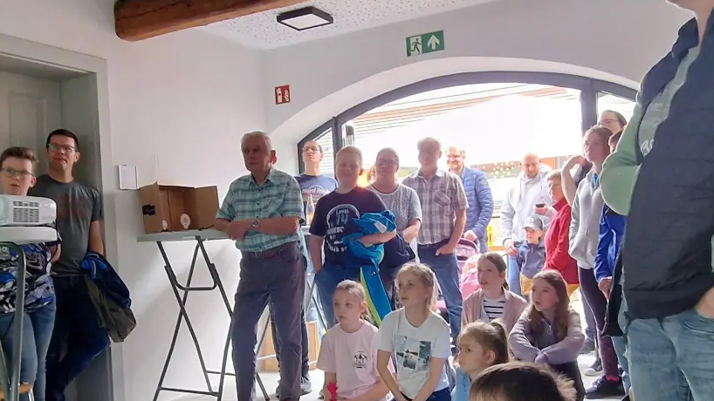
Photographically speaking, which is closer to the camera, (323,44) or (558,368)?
(558,368)

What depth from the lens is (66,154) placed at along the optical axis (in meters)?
3.53

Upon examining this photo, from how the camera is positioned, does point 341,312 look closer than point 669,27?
Yes

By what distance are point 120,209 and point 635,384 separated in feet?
10.4

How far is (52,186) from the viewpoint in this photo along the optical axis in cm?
348

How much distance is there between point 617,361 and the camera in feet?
11.7

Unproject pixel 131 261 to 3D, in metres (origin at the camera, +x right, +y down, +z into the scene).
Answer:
(-1.27, 0.34, 3.93)

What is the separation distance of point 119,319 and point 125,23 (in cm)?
169

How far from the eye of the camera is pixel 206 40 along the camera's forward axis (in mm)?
4766

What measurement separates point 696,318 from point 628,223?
20 cm

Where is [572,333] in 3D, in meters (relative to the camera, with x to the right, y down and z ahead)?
(0.87, 0.55, 3.03)

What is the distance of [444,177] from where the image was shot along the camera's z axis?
4458mm

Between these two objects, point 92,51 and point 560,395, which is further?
point 92,51

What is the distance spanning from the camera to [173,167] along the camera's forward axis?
171 inches

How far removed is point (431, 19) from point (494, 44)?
1.56ft

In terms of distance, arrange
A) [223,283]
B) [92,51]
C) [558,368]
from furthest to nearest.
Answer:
1. [223,283]
2. [92,51]
3. [558,368]

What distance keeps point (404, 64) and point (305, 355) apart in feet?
6.78

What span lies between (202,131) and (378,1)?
140 centimetres

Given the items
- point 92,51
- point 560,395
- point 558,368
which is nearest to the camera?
point 560,395

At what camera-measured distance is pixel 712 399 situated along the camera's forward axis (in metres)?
1.12

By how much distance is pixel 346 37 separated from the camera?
201 inches

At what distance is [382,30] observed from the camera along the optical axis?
498cm

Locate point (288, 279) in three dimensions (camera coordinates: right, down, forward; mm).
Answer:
(-358, 404, 3640)
